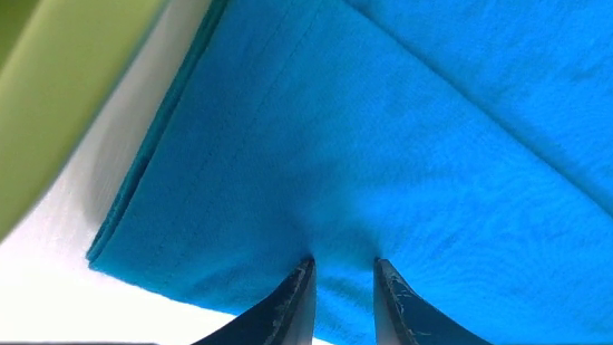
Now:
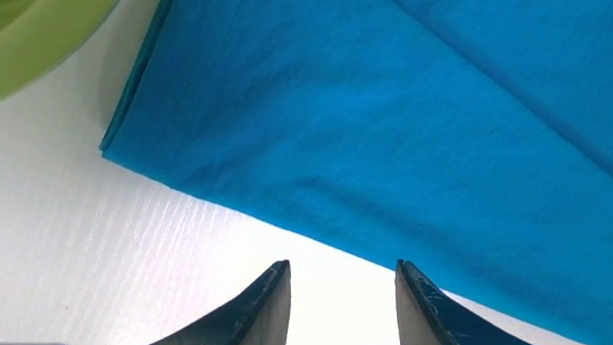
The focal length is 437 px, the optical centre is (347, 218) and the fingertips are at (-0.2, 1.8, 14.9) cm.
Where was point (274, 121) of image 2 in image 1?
[300, 224]
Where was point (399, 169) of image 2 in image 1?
[444, 274]
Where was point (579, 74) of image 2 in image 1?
out of view
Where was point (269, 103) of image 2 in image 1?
[294, 205]
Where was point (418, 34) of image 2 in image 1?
[485, 128]
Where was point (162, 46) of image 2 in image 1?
[168, 142]
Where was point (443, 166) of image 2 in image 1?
[495, 271]
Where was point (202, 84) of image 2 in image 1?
[214, 186]
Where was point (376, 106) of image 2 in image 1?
[424, 207]
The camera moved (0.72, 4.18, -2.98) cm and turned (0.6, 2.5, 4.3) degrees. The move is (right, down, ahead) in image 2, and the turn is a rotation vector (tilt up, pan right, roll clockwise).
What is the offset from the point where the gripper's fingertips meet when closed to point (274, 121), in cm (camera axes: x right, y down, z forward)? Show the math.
Same point in image 1: (300, 224)
Lens distortion: small
Without the rotation = (300, 224) rotated by (-0.6, -2.5, -4.3) degrees = (281, 233)
Disparity in y = 233 − 121 = 112 px
Pixels from centre = 233 − 218 = 15 px
Depth = (focal length × move down − pixels from centre × move ahead) / disparity = (437 × 4.18 − 15 × (-2.98)) / 112 = (1826.66 − (-44.7)) / 112 = 1871.36 / 112 = 16.7 cm
Right of the camera = (x − centre x) × depth / focal length = (274 − 347) × 16.7 / 437 = -2.8 cm
Down from the camera = (y − centre y) × depth / focal length = (121 − 218) × 16.7 / 437 = -3.7 cm
Offset = (right, down, depth) − fingertips = (-2.8, -3.7, 16.7) − (-0.2, 1.8, 14.9) = (-2.6, -5.5, 1.8) cm
Is that point where the fingertips would close? no
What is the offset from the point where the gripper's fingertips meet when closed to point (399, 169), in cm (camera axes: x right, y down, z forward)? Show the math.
Same point in image 1: (444, 274)
Lens distortion: small
Without the rotation = (444, 274) rotated by (-0.6, -2.5, -4.3) degrees = (428, 271)
Disparity in y = 271 − 169 = 102 px
Pixels from centre = 271 − 218 = 53 px
Depth = (focal length × move down − pixels from centre × move ahead) / disparity = (437 × 4.18 − 53 × (-2.98)) / 102 = (1826.66 − (-157.94)) / 102 = 1984.6 / 102 = 19.5 cm
Right of the camera = (x − centre x) × depth / focal length = (399 − 347) × 19.5 / 437 = 2.3 cm
Down from the camera = (y − centre y) × depth / focal length = (169 − 218) × 19.5 / 437 = -2.2 cm
Offset = (right, down, depth) − fingertips = (2.3, -2.2, 19.5) − (-0.2, 1.8, 14.9) = (2.5, -4.0, 4.6) cm
Is that point where the fingertips would close? no
